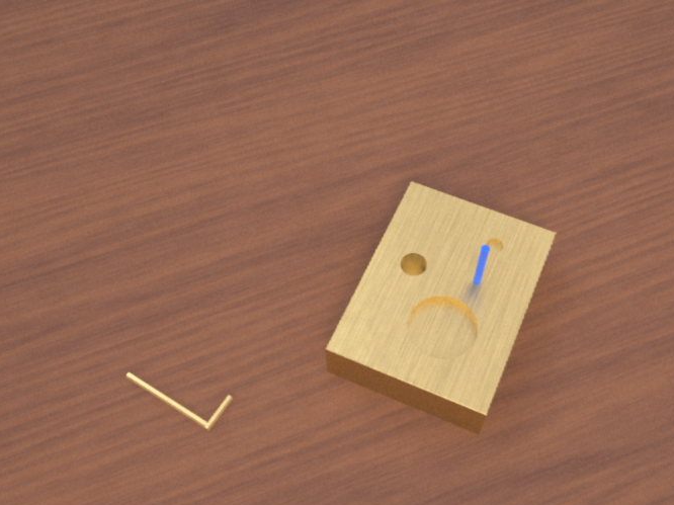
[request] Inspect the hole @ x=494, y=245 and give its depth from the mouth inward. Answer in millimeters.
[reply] 4
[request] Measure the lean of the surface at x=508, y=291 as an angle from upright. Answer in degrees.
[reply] 90
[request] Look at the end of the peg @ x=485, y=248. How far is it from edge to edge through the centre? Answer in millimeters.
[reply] 5
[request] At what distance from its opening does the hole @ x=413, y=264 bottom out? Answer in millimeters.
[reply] 13
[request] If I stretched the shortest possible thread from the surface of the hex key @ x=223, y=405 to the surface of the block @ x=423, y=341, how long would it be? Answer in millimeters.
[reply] 53
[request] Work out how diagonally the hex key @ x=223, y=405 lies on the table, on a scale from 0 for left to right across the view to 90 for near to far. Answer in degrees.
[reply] 33
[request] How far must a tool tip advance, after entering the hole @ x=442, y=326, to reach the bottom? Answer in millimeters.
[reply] 5
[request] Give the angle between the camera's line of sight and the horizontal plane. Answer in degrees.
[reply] 59
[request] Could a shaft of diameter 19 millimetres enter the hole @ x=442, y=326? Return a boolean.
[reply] true
